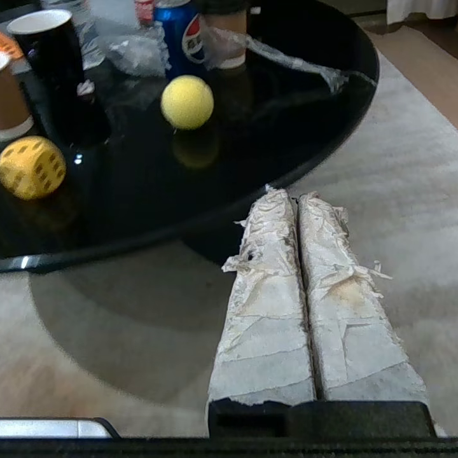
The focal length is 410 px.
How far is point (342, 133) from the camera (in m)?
0.525
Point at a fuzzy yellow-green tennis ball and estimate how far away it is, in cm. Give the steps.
Location: (187, 100)
Edge pixels: (187, 76), (187, 129)
Apparent size = 129 − 76 = 53 px
True size ≈ 6.6 cm
Distance from the camera = focal length × true size ÷ apparent size = 410 × 6.6 ÷ 53 = 51.1 cm
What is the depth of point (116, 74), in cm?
67.5
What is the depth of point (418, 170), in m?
1.119
